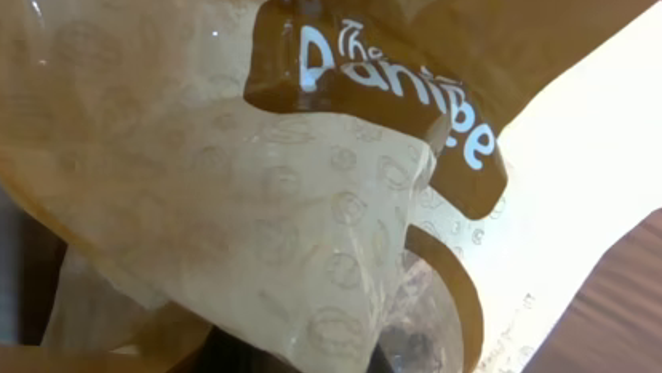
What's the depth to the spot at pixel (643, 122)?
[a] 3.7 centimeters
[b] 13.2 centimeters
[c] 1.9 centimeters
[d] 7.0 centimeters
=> b
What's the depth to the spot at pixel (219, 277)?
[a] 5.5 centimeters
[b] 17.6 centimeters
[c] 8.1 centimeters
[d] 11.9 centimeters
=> c
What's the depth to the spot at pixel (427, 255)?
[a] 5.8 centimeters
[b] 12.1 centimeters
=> b
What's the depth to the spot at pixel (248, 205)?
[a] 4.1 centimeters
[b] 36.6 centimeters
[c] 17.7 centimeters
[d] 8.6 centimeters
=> d
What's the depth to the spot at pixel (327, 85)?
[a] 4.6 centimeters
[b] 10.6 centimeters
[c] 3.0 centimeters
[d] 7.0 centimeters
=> b
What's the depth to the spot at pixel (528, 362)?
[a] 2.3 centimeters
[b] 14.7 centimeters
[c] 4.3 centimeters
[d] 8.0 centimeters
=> b
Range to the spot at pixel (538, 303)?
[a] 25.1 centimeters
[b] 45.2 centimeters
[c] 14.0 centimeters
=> c
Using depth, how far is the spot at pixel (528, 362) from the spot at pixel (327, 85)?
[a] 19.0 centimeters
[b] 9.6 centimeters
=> b
